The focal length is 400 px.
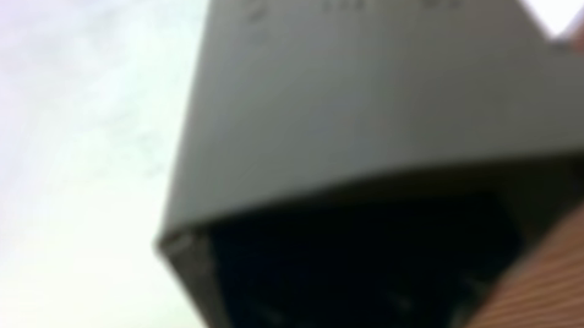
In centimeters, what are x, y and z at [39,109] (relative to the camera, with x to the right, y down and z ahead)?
(-12.7, -2.7, 20.4)

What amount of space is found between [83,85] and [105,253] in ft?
0.633

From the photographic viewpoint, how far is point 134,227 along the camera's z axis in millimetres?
344

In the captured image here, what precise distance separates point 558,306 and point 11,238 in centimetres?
34.7

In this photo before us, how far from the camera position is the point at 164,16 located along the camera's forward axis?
20.7 centimetres

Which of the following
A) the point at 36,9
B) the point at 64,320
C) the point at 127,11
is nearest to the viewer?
the point at 36,9

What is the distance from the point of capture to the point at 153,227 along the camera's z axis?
14.41 inches

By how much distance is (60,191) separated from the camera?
25.6cm

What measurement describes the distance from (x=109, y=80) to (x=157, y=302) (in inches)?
15.45

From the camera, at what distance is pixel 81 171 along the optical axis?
25.4 centimetres

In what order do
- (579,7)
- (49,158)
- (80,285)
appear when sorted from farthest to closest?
(80,285) > (49,158) > (579,7)

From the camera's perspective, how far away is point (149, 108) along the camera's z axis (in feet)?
0.817

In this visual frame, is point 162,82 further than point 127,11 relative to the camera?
Yes

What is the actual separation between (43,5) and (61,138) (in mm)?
81

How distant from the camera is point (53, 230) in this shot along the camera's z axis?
0.925 ft

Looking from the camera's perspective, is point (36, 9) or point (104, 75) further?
point (104, 75)

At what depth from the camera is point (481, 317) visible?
301mm

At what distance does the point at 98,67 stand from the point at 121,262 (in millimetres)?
233

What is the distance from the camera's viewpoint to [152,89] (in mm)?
239

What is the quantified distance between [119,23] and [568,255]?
0.853 ft

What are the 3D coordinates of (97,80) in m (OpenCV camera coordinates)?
(-0.101, -0.044, 0.211)

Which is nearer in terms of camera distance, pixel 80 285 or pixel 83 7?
pixel 83 7

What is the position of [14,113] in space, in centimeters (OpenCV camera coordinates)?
(-13.4, -2.4, 19.6)
